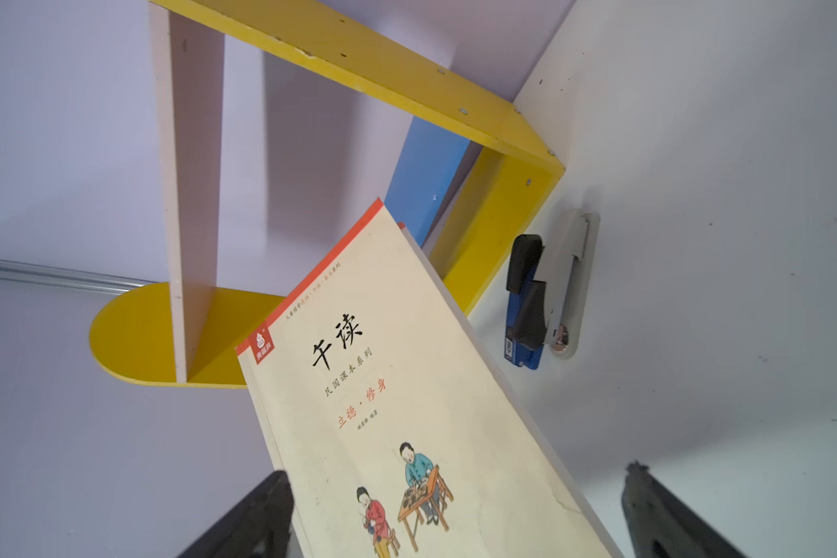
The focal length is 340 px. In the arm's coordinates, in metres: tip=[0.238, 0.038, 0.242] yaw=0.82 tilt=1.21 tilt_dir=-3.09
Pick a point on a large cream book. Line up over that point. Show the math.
Large cream book: pixel (440, 514)
Spot straight below the gripper: (811, 439)
Offset right in the image ≈ -0.090 m
Offset up in the image ≈ -0.034 m
Image right, in the arm's axes = (cos(yaw), sin(yaw)) = (cos(0.82), sin(0.82)) = (0.682, 0.731)
Image up, in the arm's axes = (-sin(yaw), cos(yaw)) = (-0.731, 0.682)
Move = offset right * image right + offset up * image up = -0.090 * (0.682, 0.731) + (-0.034) * (-0.731, 0.682) = (-0.037, -0.089) m
Goal = tip + move = (0.238, 0.038) + (-0.037, -0.089) = (0.201, -0.051) m
Length of the move = sqrt((-0.037)^2 + (-0.089)^2) = 0.096 m
Lined up before moving (within 0.02 m)? 0.096 >= 0.02, so no
